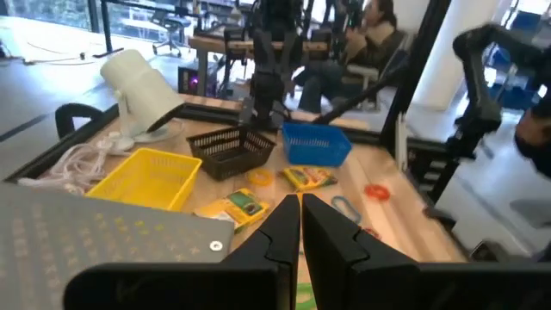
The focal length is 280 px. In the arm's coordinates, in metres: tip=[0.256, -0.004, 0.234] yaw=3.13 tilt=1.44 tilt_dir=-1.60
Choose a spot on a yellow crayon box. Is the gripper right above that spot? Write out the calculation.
Yellow crayon box: at (239, 207)
Going straight down, the gripper lands: below the image
Gap right in the image ≈ -0.040 m
Gap up in the image ≈ 0.284 m
Image right, in the arm's axes = (cos(yaw), sin(yaw)) = (cos(3.13), sin(3.13)) = (-1.000, 0.012)
Image up, in the arm's axes = (-sin(yaw), cos(yaw)) = (-0.012, -1.000)
Move = gap right × image right + gap up × image up = -0.040 × (-1.000, 0.012) + 0.284 × (-0.012, -1.000) = (0.037, -0.284) m
Target = tip + move = (0.256, -0.004) + (0.037, -0.284) = (0.293, -0.288) m
Length of the move = √(0.037² + (-0.284)²) = 0.286 m
Lined up (within 0.02 m)? 0.286 ≥ 0.02, so no
